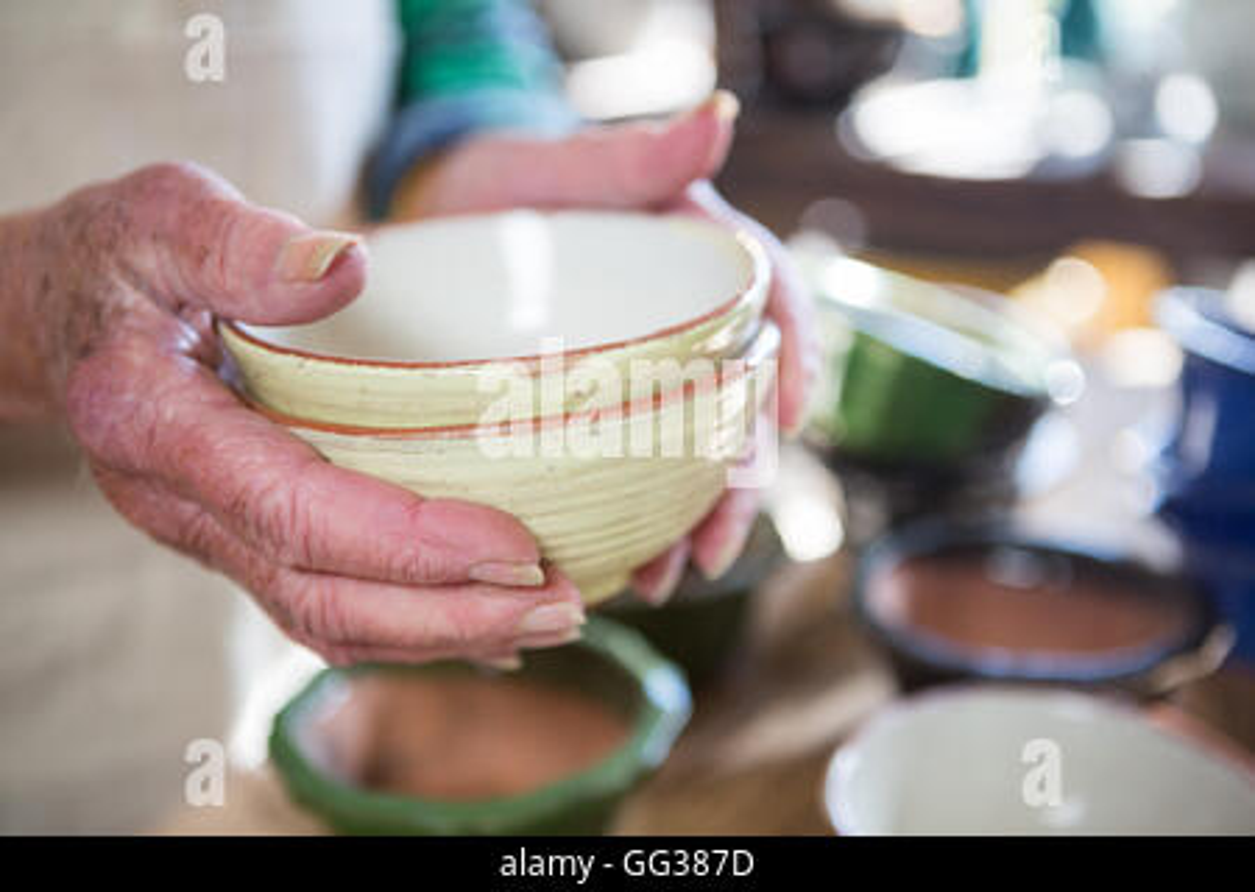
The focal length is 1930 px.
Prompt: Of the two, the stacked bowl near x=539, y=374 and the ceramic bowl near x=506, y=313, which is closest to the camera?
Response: The stacked bowl

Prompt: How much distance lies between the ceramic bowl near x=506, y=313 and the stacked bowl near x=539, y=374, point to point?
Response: Approx. 0.122 metres

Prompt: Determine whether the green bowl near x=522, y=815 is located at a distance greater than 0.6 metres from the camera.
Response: No

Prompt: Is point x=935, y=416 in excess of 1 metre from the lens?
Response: No

